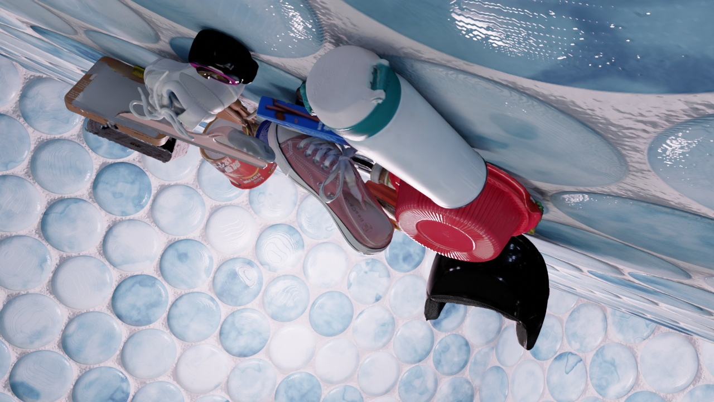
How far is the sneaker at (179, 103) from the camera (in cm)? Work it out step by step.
Edge pixels: (145, 67), (230, 105)
Physical size across the view ~ 11.8 cm
Size in pixels = sqrt((230 - 145)**2 + (105 - 67)**2) = 93 px
Focal length ~ 510 px
Distance = focal length * physical size / size in pixels = 510 * 11.8 / 93 = 64.7 cm
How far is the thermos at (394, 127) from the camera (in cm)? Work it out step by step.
Edge pixels: (320, 57), (468, 204)
Physical size across the view ~ 17.7 cm
Size in pixels = sqrt((468 - 320)**2 + (204 - 57)**2) = 209 px
Distance = focal length * physical size / size in pixels = 510 * 17.7 / 209 = 43.2 cm
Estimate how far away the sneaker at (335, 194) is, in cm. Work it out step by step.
Edge pixels: (266, 119), (385, 249)
Physical size across the view ~ 23.5 cm
Size in pixels = sqrt((385 - 266)**2 + (249 - 119)**2) = 176 px
Distance = focal length * physical size / size in pixels = 510 * 23.5 / 176 = 68.1 cm
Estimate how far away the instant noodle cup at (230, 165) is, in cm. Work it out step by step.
Edge pixels: (205, 126), (262, 183)
Physical size across the view ~ 16.0 cm
Size in pixels = sqrt((262 - 205)**2 + (183 - 126)**2) = 81 px
Distance = focal length * physical size / size in pixels = 510 * 16.0 / 81 = 100.7 cm
